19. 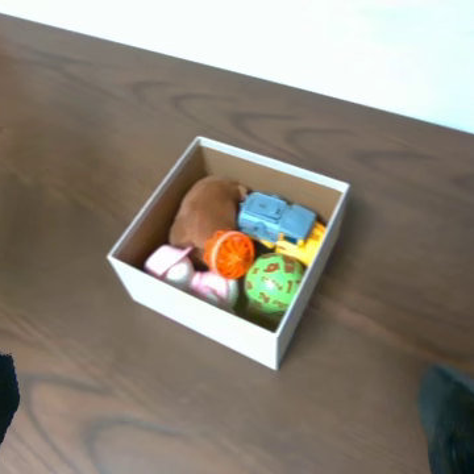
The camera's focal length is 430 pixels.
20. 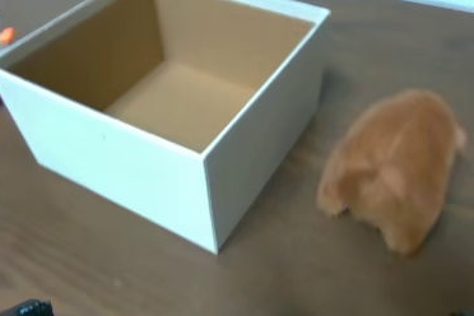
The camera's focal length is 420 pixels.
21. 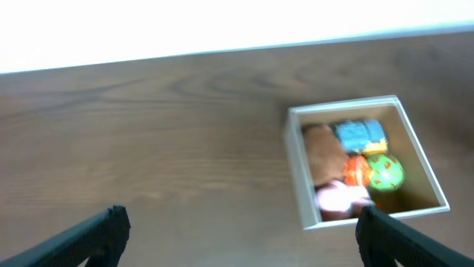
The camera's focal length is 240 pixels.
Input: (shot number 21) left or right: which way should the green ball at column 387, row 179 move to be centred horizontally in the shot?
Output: Left
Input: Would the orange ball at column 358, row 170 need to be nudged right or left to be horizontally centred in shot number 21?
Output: Left
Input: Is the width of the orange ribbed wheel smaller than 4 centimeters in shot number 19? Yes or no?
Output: No
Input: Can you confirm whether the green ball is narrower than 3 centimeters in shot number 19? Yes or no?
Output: No
